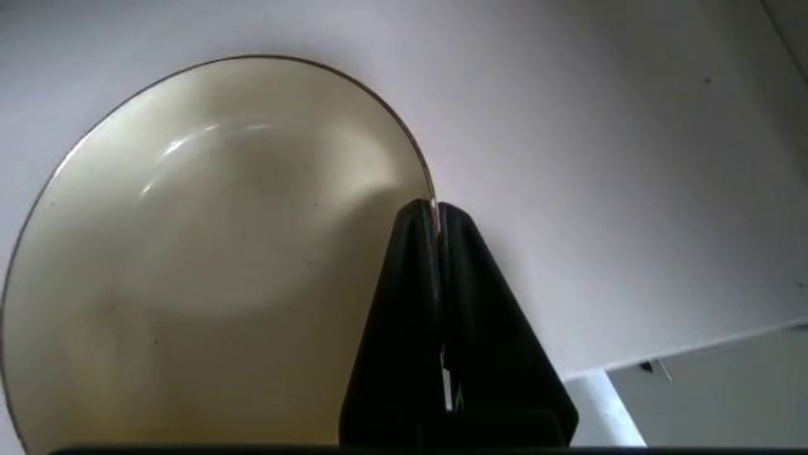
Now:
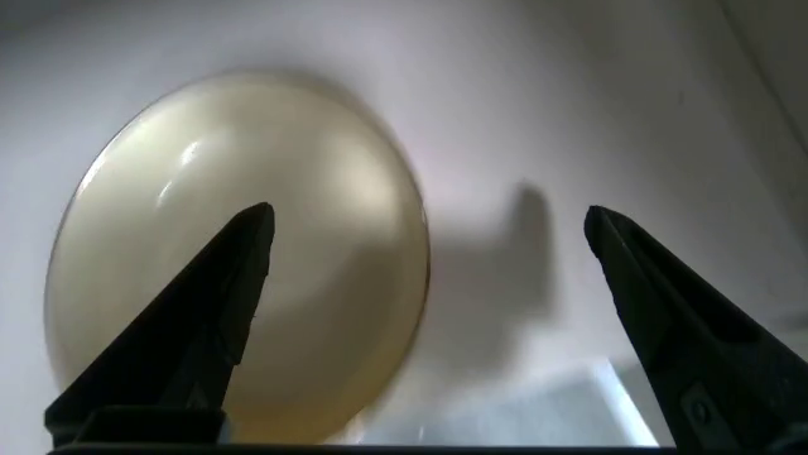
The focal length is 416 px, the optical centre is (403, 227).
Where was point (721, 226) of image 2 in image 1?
[746, 222]
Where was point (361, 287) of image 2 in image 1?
[348, 282]
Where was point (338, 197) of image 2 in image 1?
[325, 182]
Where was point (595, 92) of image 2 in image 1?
[609, 74]
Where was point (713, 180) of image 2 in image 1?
[738, 171]
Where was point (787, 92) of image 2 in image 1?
out of view
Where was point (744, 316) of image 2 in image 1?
on the gripper
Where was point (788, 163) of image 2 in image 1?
out of view
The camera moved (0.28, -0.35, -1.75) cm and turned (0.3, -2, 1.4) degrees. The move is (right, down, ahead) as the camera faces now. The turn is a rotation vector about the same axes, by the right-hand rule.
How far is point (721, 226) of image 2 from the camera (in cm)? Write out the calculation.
Match in image 1: (746, 222)
Lens distortion: small
Without the rotation = (746, 222) rotated by (-0.3, 2, -1.4) degrees = (771, 215)
Parallax in x = 771 - 721 = 50 px
Pixels from centre = 771 - 403 = 368 px
Depth = (focal length * move right - pixels from centre * move ahead) / parallax = (416 * 0.28 - 368 * (-1.75)) / 50 = (116.48 - (-644)) / 50 = 760.48 / 50 = 15.2 cm
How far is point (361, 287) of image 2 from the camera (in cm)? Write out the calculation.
Match in image 1: (348, 282)
Lens distortion: small
Without the rotation = (348, 282) rotated by (-0.3, 2, -1.4) degrees = (364, 285)
Parallax in x = 364 - 361 = 3 px, too small to triangulate
Estimated depth ~ 17.5 cm
